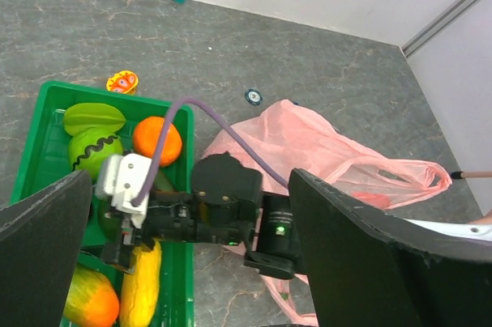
Operator: Is the pebbly green fruit at <94, 144> on the gripper's right or left side?
(A) left
(B) right
Robot: A
Operator: Advance the TCP 50 centimetres along its approach direction: would it remain short of the orange ball at <147, 130>?
(A) No
(B) Yes
Robot: A
Operator: Is the pebbly green fruit at <94, 144> beyond where the jaws end up after a 14 centimetres advance along their pointing direction?
(A) No
(B) Yes
Robot: B
Operator: To center the gripper on the orange ball at <147, 130>, go left or right?
(A) right
(B) left
Robot: B
